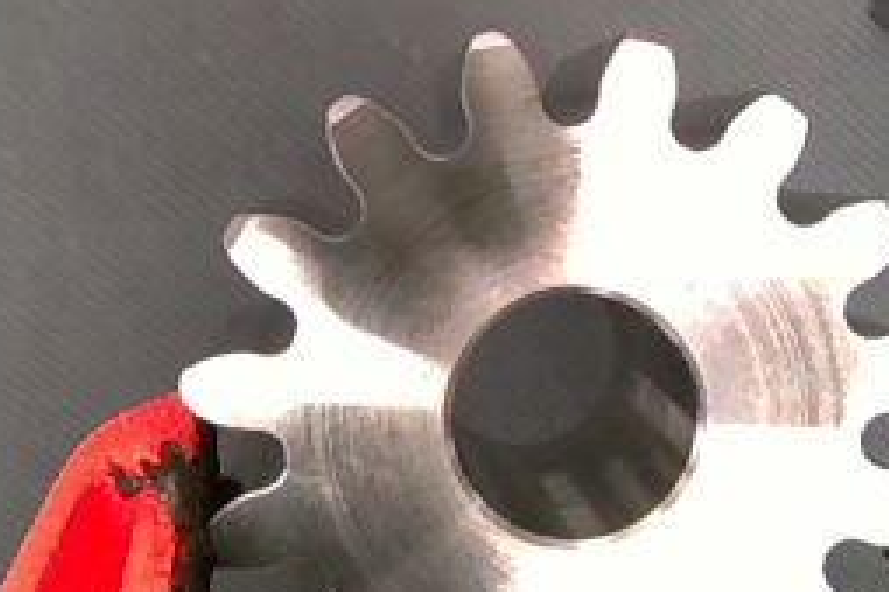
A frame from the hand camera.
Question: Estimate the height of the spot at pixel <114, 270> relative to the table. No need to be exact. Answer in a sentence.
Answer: Measured up from the table, the spot at pixel <114, 270> is at 0mm.

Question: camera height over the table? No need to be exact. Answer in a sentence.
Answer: The lens's height over the table is 152mm.

